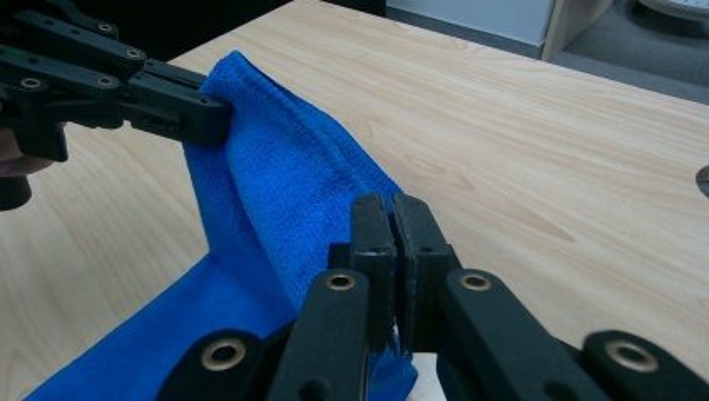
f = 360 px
- Estimate the distance that separates the surface at (106,40) and the cloth located at (285,182). (Unit: cm)
- 11 centimetres.
- Estimate the distance that separates the surface at (184,106) and the surface at (134,328). (Unit: cm)
- 15 centimetres.
- Estimate the distance that separates the surface at (611,199) and the surface at (325,49). (Unit: cm)
- 33 centimetres.
- Estimate the distance that separates the surface at (614,65) and the surface at (251,313). (Unit: cm)
- 159 centimetres.
- Note to self: check how much farther the surface at (251,313) is from the camera than the surface at (106,40). (Unit: cm)
- 5 centimetres.
